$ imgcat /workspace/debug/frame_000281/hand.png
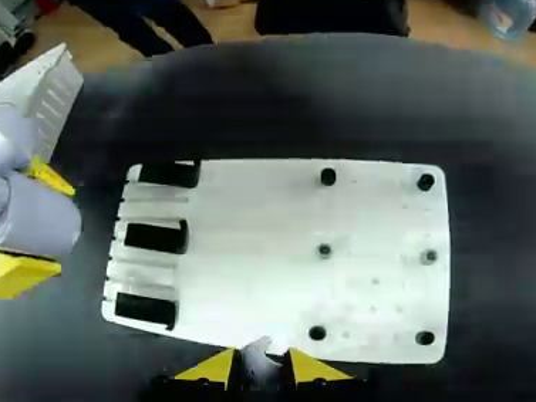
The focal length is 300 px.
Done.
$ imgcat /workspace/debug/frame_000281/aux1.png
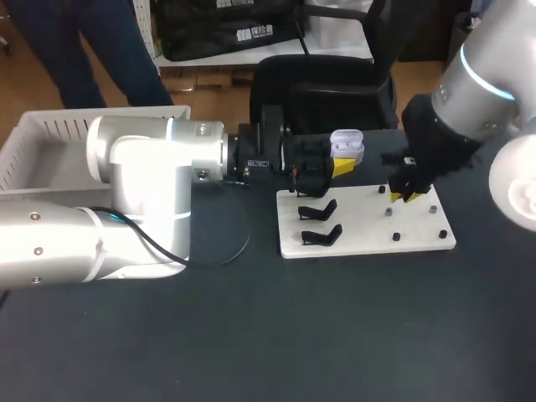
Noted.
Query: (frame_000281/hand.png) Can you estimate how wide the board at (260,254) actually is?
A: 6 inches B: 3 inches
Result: A
